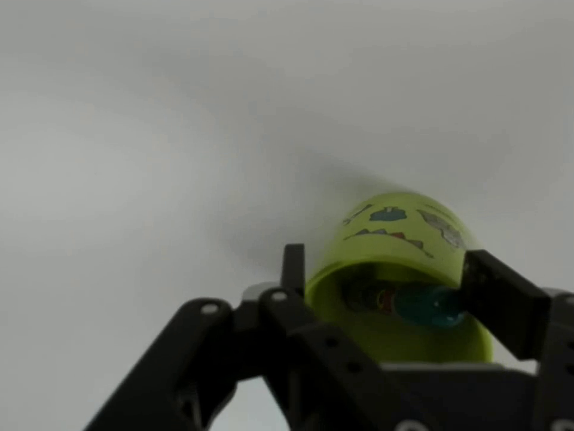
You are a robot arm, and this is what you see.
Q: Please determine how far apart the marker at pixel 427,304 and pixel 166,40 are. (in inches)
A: My estimate is 8.4 inches.
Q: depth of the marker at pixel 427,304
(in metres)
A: Approximately 0.166 metres.
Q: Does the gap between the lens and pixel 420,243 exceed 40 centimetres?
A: No
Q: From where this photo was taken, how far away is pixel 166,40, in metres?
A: 0.268 metres.
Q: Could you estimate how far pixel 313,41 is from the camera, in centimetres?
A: The depth is 24.1 centimetres.
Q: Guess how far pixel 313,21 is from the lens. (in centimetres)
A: Pixel 313,21 sits about 23.8 centimetres away.
